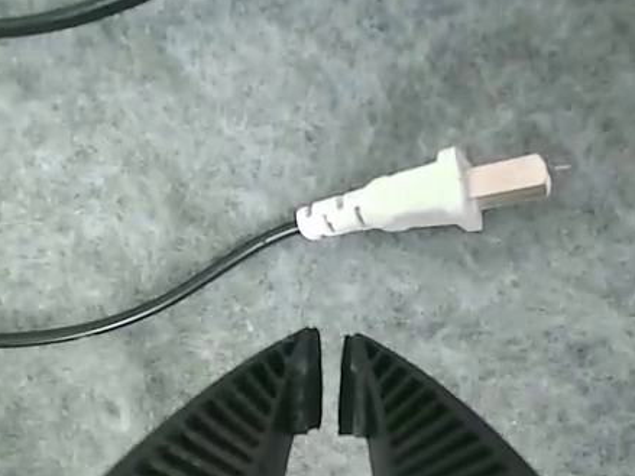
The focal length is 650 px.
Between the two-prong plug at <405, 201> and point <61, 2>, the one that comes first in depth is the two-prong plug at <405, 201>.
The estimated depth of point <329, 90> from the camera is 14.7 centimeters.
In camera coordinates, point <165, 174> has a depth of 15.6 centimeters.
The distance between the lens and point <201, 35> is 15.0 centimeters.
Comparing point <207, 431> and point <520, 128>, the more distant object is point <520, 128>.
In camera coordinates, point <119, 294> has a depth of 16.3 centimeters.
distance from point <201, 35> to the two-prong plug at <405, 201> is roughly 6.0 centimeters
